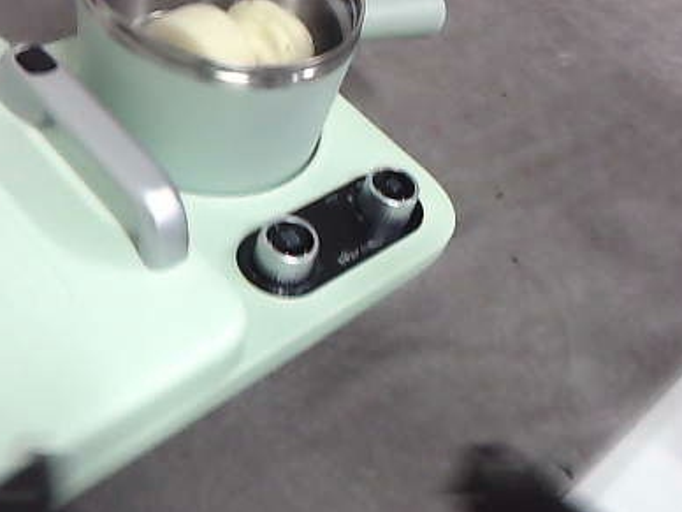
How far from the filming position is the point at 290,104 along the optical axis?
417mm

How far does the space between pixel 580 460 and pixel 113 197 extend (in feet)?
1.008

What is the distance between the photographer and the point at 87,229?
37.1 cm

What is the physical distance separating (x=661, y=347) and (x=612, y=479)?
120mm

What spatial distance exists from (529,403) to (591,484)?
5.6cm

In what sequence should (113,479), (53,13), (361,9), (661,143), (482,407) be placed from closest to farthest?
(113,479) → (361,9) → (482,407) → (53,13) → (661,143)

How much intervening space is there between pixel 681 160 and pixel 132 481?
53.5 cm

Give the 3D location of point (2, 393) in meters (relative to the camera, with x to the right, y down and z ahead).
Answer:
(-0.137, 0.056, 0.313)

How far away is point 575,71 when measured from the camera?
0.749 meters

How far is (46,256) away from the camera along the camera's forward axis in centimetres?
35.7

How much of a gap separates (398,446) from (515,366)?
10.4 centimetres

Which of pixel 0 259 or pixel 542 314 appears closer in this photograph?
pixel 0 259

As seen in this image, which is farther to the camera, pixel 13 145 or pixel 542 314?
pixel 542 314

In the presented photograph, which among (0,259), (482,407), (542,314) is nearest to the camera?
(0,259)

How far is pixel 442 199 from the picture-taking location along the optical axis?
501mm

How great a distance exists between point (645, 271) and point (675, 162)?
146 mm

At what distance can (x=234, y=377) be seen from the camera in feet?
1.243

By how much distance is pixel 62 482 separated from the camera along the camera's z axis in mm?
328

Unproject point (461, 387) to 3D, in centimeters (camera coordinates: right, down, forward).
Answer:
(7.2, 8.0, 48.8)

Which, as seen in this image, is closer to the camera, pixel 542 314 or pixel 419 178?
pixel 419 178

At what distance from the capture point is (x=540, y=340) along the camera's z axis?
0.530 m

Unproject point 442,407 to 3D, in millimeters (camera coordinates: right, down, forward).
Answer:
(59, 89, 475)

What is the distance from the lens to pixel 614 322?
560mm
